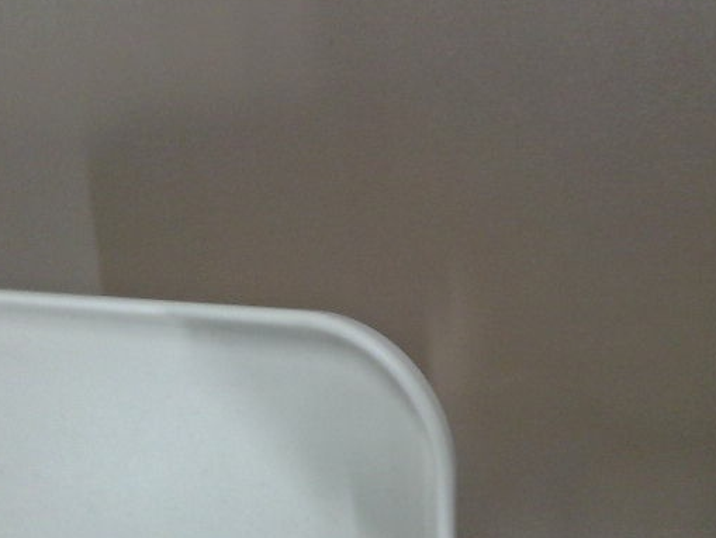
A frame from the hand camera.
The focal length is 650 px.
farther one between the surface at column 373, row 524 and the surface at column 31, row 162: The surface at column 31, row 162
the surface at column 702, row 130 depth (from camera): 21cm
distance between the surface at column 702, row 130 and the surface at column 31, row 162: 30cm
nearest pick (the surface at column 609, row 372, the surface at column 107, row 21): The surface at column 609, row 372
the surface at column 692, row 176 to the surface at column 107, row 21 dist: 25cm
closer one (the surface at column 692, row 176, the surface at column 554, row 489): The surface at column 692, row 176
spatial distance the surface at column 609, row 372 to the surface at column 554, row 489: 5cm
